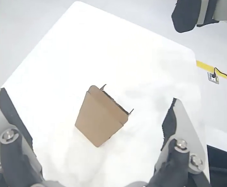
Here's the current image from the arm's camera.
Query: Measured from the camera, is the point at 94,51 farther than the point at 39,116? Write 1 for yes and 0 for no.
Result: 1
Query: what's the real distance the point at 177,186 to the carton at 99,120
Tell me briefly.
Result: About 8.2 inches, straight-line.
Query: Quick one: depth of the point at 177,186? Tell me briefly.
Result: 2.8 inches or so.
Query: How far off is the point at 225,131 from whoever took this picture? Tell me briefly.
Result: About 54.5 inches from the camera.
Query: please estimate depth for the carton at 99,120
Answer in a sentence.
Result: It's 10.8 inches away.
Query: Which one is deeper in the image, the point at 208,150 or the point at 170,25? Answer in a sentence.
Result: The point at 170,25, it's more distant.
